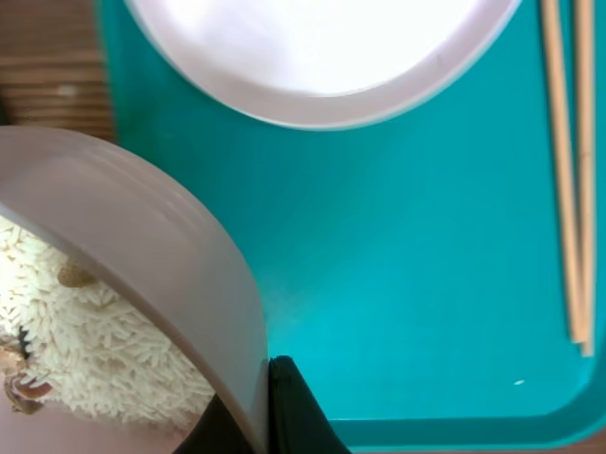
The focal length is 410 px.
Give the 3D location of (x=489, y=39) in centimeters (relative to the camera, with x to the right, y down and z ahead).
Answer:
(8.4, -8.5, 19.3)

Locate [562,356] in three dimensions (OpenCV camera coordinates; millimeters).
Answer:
(171, 86, 286)

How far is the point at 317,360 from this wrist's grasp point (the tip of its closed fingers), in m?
0.192

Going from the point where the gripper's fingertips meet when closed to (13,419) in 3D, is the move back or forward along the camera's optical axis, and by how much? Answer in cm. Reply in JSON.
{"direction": "forward", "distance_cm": 2.8}

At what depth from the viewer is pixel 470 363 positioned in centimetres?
28.5

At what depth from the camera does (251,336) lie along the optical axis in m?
0.090

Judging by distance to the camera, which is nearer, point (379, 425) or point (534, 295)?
point (534, 295)

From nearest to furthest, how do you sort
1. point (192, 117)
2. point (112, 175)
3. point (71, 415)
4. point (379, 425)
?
point (112, 175)
point (71, 415)
point (192, 117)
point (379, 425)

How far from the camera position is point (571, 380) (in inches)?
11.57

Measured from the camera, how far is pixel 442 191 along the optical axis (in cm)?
23.8

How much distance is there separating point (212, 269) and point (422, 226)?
180 mm

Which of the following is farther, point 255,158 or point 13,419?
point 255,158

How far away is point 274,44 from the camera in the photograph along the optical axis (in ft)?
0.651

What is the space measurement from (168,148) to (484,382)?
0.258 m

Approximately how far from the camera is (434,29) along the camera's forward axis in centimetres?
20.3

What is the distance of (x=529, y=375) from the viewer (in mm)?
290

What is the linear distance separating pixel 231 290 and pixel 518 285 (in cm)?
22.8

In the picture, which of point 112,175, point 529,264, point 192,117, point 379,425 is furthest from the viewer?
point 379,425

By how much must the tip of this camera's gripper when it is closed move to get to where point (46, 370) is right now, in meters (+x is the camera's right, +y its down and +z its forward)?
(-0.068, 0.010, 0.022)

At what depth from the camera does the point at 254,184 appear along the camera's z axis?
231 mm

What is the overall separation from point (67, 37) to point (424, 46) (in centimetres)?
18.0

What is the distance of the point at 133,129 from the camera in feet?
0.688

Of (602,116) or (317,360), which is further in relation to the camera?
(317,360)

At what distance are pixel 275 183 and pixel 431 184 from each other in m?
0.087

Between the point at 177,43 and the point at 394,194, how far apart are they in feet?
0.453

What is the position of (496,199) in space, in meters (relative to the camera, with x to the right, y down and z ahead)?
(0.109, -0.015, 0.242)

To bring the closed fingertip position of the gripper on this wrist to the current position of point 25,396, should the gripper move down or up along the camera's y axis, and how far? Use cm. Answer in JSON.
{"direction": "down", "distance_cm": 2.0}
